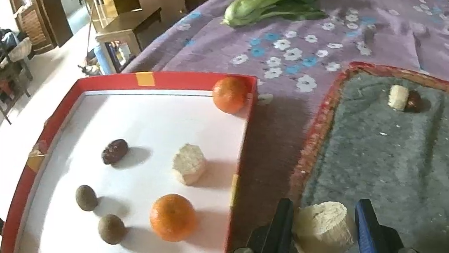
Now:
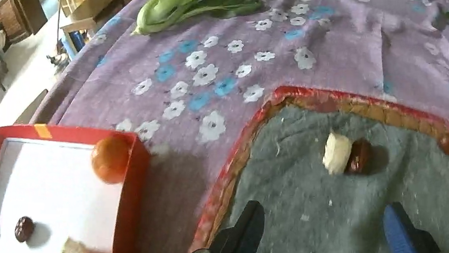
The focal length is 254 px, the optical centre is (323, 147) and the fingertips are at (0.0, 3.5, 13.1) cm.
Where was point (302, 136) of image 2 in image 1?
[374, 88]
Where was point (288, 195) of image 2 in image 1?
[370, 121]
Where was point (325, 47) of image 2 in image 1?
[375, 43]
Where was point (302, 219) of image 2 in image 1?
[381, 135]
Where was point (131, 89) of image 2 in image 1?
[228, 60]
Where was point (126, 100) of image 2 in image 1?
[225, 67]
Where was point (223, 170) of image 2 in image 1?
[323, 104]
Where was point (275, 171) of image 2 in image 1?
[359, 107]
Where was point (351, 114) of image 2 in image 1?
[403, 79]
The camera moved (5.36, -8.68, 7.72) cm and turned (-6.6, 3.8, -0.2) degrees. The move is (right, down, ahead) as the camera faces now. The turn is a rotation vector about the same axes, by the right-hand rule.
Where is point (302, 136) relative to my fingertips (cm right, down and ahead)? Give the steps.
In image 1: (374, 88)
Lens distortion: small
With the camera's turn undone = (374, 88) rotated by (6.6, -3.8, 0.2) degrees = (358, 57)
Disparity in y = 57 − 136 = -79 px
Pixels from centre = 57 − 147 = -90 px
Depth = (focal length × move down − pixels from centre × move ahead) / disparity = (254 × (-8.68) − (-90) × 7.72) / (-79) = (-2204.72 − (-694.8)) / (-79) = -1509.92 / (-79) = 19.1 cm
Right of the camera = (x − centre x) × depth / focal length = (302 − 323) × 19.1 / 254 = -1.6 cm
Down from the camera = (y − centre y) × depth / focal length = (136 − 147) × 19.1 / 254 = -0.8 cm
From the fingertips = (right, down, depth) − fingertips = (-1.6, -0.8, 19.1) − (0.0, 3.5, 13.1) = (-1.6, -4.3, 6.0) cm
If I closed now, would that point be between the fingertips? no
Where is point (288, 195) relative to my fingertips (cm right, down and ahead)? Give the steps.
In image 1: (370, 121)
Lens distortion: small
With the camera's turn undone = (370, 121) rotated by (6.6, -3.8, 0.2) degrees = (354, 91)
Disparity in y = 91 − 195 = -104 px
Pixels from centre = 91 − 147 = -56 px
Depth = (focal length × move down − pixels from centre × move ahead) / disparity = (254 × (-8.68) − (-56) × 7.72) / (-104) = (-2204.72 − (-432.32)) / (-104) = -1772.4 / (-104) = 17.0 cm
Right of the camera = (x − centre x) × depth / focal length = (288 − 323) × 17.0 / 254 = -2.3 cm
Down from the camera = (y − centre y) × depth / focal length = (195 − 147) × 17.0 / 254 = 3.2 cm
From the fingertips = (right, down, depth) − fingertips = (-2.3, 3.2, 17.0) − (0.0, 3.5, 13.1) = (-2.3, -0.3, 3.9) cm
If I closed now, would that point be between the fingertips? no
